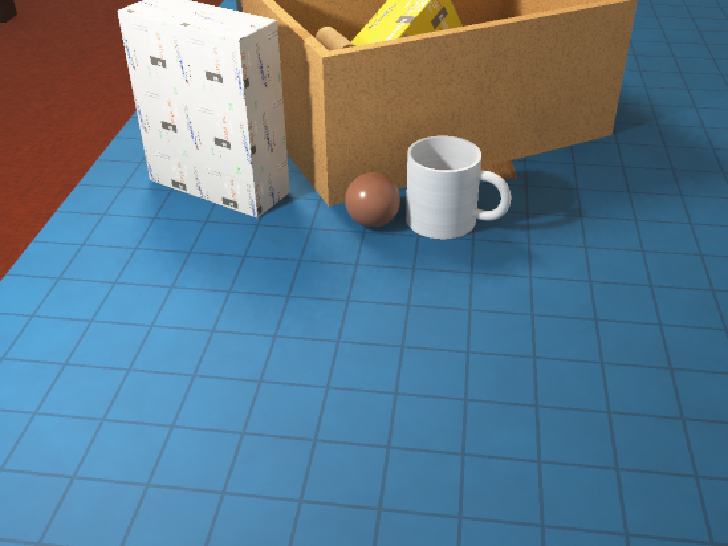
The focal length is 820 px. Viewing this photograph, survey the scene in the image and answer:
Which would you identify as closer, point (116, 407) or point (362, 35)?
point (116, 407)

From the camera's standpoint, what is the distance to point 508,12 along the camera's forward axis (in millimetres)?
1125

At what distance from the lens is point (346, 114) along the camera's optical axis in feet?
2.732

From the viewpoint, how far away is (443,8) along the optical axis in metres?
0.971

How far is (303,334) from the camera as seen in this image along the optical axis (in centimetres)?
72.4

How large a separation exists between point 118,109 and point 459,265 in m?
2.013

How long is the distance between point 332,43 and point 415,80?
0.481 ft

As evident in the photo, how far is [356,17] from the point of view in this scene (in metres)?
1.052

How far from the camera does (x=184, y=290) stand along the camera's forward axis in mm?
775

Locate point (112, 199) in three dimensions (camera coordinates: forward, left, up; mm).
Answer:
(904, 277, 81)

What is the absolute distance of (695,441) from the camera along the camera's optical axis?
622 mm

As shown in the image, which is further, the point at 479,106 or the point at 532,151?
the point at 532,151

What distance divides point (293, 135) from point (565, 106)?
0.318 m

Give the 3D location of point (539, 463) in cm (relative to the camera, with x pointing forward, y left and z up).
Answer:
(60.8, -12.9, -14.1)

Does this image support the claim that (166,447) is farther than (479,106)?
No

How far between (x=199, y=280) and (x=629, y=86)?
0.674 metres

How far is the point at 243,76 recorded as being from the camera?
77.4 cm
